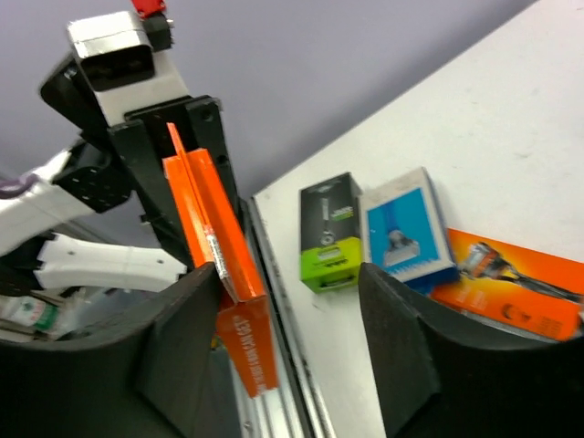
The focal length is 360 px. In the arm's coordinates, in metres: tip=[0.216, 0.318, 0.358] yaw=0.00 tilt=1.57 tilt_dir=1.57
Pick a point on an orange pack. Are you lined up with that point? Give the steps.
Orange pack: pixel (527, 289)
Going straight down, the gripper lands at: (453, 418)
Error right in the image ≈ 0.116 m
Error up in the image ≈ 0.111 m
Image right, in the arm's axes = (cos(yaw), sin(yaw)) = (cos(0.00), sin(0.00)) = (1.000, 0.000)
Image up, in the arm's axes = (-sin(yaw), cos(yaw)) = (0.000, 1.000)
Move = error right × image right + error up × image up = 0.116 × (1.000, 0.000) + 0.111 × (0.000, 1.000) = (0.116, 0.111) m
New position = tip + move = (0.216, 0.318) + (0.116, 0.111) = (0.332, 0.429) m
Length of the move = √(0.116² + 0.111²) = 0.161 m
Lined up (within 0.02 m)? 0.161 ≥ 0.02, so no
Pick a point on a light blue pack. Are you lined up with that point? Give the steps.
Light blue pack: pixel (404, 230)
Going straight down, the gripper lands at: (453, 418)
Error right in the image ≈ 0.007 m, after correcting for the viewing angle (in raw pixels, the point is left of the landing spot)
Error up in the image ≈ 0.219 m
Image right, in the arm's axes = (cos(yaw), sin(yaw)) = (cos(0.00), sin(0.00)) = (1.000, 0.000)
Image up, in the arm's axes = (-sin(yaw), cos(yaw)) = (0.000, 1.000)
Move = error right × image right + error up × image up = 0.007 × (1.000, 0.000) + 0.219 × (0.000, 1.000) = (0.007, 0.219) m
New position = tip + move = (0.216, 0.318) + (0.007, 0.219) = (0.223, 0.537) m
Length of the move = √(0.007² + 0.219²) = 0.219 m
Lined up (within 0.02 m)? 0.219 ≥ 0.02, so no
